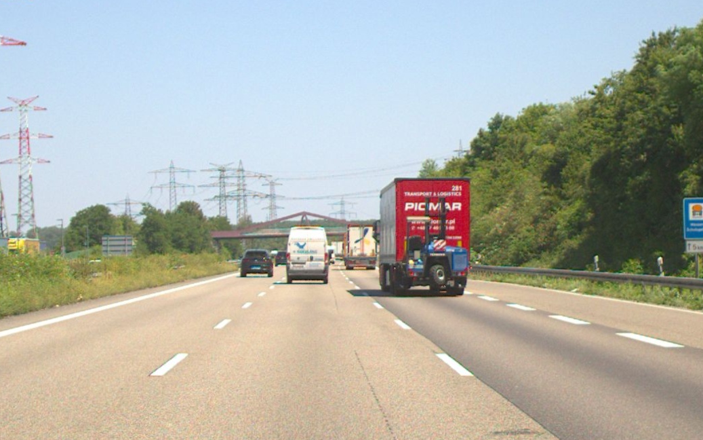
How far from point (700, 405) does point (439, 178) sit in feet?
185

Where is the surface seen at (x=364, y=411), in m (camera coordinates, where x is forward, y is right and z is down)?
(21.32, 0.12, 1.75)

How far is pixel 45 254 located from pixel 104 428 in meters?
48.0

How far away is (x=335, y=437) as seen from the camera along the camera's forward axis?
18.6 metres

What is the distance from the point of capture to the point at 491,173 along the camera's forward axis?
78.3m

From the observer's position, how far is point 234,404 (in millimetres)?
22368

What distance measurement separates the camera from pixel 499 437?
18.6 m

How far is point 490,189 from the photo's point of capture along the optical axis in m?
78.2

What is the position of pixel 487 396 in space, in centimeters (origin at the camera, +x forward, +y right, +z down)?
(2368, 139, 179)

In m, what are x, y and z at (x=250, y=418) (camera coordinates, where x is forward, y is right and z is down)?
(20.32, -0.89, 1.73)

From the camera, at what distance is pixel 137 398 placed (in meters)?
23.4

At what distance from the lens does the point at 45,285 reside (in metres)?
58.6

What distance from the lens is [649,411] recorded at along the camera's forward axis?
21432 mm

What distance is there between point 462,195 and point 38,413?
2282 inches

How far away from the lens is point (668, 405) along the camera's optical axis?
2231 centimetres

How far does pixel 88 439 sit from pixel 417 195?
5979cm

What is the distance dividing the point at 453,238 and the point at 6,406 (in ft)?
183
